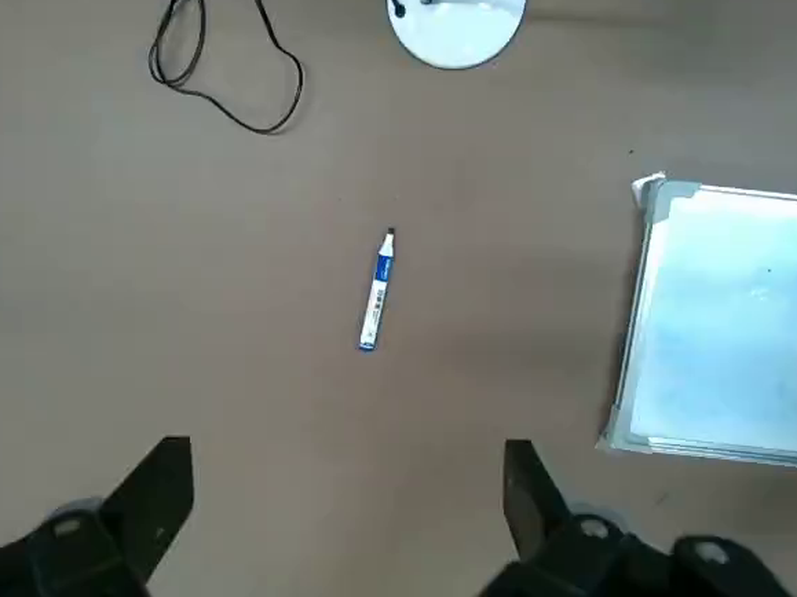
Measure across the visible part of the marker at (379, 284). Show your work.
Actual size ~ 13.4 cm
Edges: (365, 349), (392, 228)
Size in the image = sqrt((392 - 365)**2 + (349 - 228)**2) = 124 px
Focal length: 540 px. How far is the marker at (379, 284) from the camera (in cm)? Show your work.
Distance from the camera = focal length * actual size / size in the image = 540 * 13.4 / 124 = 58.4 cm
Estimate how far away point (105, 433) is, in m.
0.618
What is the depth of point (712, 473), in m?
0.599
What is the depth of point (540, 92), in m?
0.555
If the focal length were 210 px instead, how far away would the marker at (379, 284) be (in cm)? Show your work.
Distance from the camera = focal length * actual size / size in the image = 210 * 13.4 / 124 = 22.7 cm
